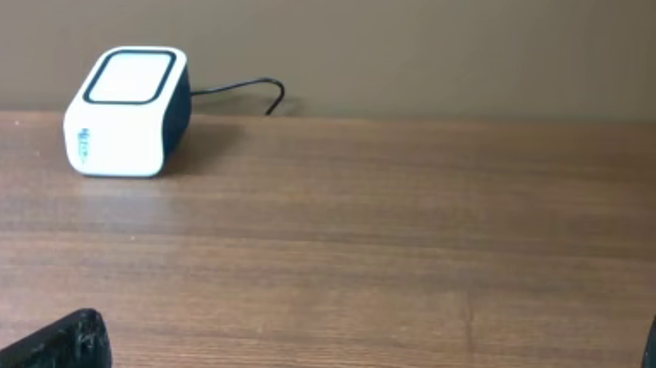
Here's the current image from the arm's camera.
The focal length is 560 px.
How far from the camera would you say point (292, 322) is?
I'd estimate 35.9 centimetres.
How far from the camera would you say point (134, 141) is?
I'd estimate 50.3 centimetres.
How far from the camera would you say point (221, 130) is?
I'd estimate 60.6 centimetres.
